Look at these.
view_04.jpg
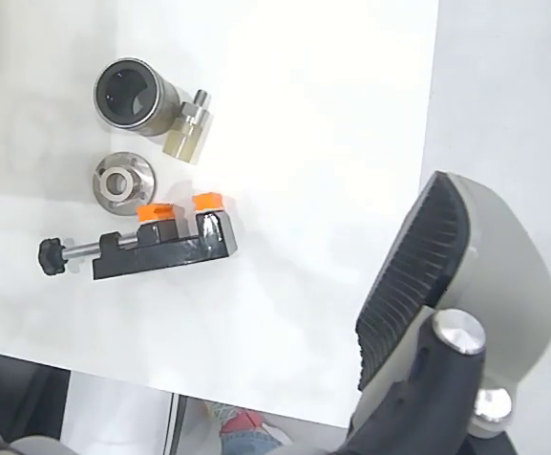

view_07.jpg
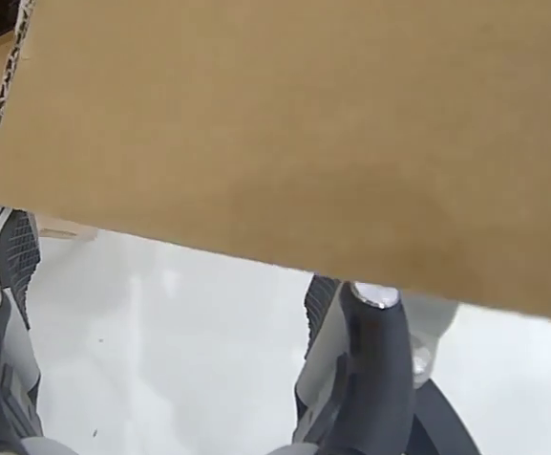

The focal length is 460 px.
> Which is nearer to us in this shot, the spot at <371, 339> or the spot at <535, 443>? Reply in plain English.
In the comparison between the spot at <371, 339> and the spot at <535, 443>, the closer to the camera is the spot at <371, 339>.
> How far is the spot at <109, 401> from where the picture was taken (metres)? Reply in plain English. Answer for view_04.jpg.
From where the picture was taken, the spot at <109, 401> is about 0.703 meters away.
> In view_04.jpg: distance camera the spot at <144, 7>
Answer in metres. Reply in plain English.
The distance between the lens and the spot at <144, 7> is 0.372 meters.
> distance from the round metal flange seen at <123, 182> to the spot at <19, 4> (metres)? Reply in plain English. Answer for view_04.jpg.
In the real scene, the round metal flange seen at <123, 182> and the spot at <19, 4> are separated by 0.201 meters, point to point.
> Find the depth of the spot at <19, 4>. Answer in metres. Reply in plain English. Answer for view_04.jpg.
Seen from the camera, the spot at <19, 4> lies at a depth of 0.372 meters.
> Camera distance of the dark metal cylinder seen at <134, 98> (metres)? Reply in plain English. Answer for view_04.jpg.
The camera's distance to the dark metal cylinder seen at <134, 98> comes out to 0.330 meters.
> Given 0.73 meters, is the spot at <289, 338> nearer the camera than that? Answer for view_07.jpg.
yes
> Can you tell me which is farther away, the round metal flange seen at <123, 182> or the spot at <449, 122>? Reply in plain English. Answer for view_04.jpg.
Given the round metal flange seen at <123, 182> and the spot at <449, 122>, the farther one from the lens is the spot at <449, 122>.
